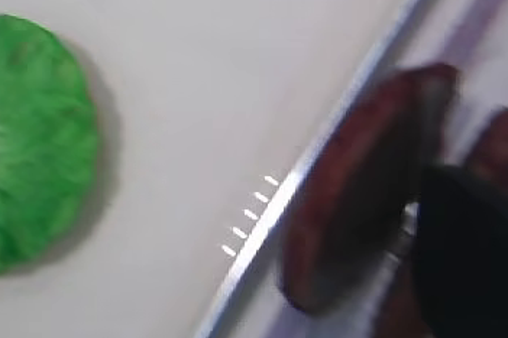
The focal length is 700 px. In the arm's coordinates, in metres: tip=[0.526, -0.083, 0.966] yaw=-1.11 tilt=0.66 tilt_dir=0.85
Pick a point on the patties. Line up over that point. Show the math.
Patties: at (363, 189)
Where the gripper would land: (282, 222)
Error right in the image: about 0.031 m
Error up in the image: about 0.009 m
Image right, in the arm's axes = (cos(yaw), sin(yaw)) = (cos(-1.11), sin(-1.11)) = (0.445, -0.896)
Image up, in the arm's axes = (-sin(yaw), cos(yaw)) = (0.896, 0.445)
Move = error right * image right + error up * image up = 0.031 * (0.445, -0.896) + 0.009 * (0.896, 0.445) = (0.022, -0.024) m
Target = tip + move = (0.526, -0.083) + (0.022, -0.024) = (0.548, -0.107) m
Length of the move = sqrt(0.022^2 + (-0.024)^2) = 0.033 m
Lined up before the move (within 0.02 m)? 0.033 >= 0.02, so no
